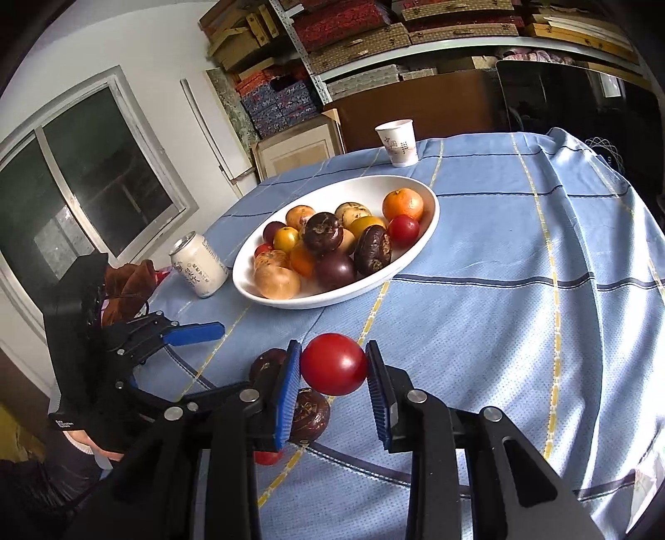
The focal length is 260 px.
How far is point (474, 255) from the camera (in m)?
0.220
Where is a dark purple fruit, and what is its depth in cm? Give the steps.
Pixel: (336, 271)
Opposite edges: (315, 276), (353, 264)
Span in the image = √((353 - 315)² + (276 - 264)²) = 40 px
Actual span ≈ 3.6 cm
Depth = focal length · actual span / span in the image = 260 · 3.6 / 40 = 23.4 cm
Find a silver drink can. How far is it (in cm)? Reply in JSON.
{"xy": [195, 259], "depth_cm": 32.2}
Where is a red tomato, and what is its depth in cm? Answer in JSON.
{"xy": [333, 362], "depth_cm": 10.9}
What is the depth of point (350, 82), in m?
1.046
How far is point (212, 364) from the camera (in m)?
0.249
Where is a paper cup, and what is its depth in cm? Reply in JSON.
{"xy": [398, 137], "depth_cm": 40.0}
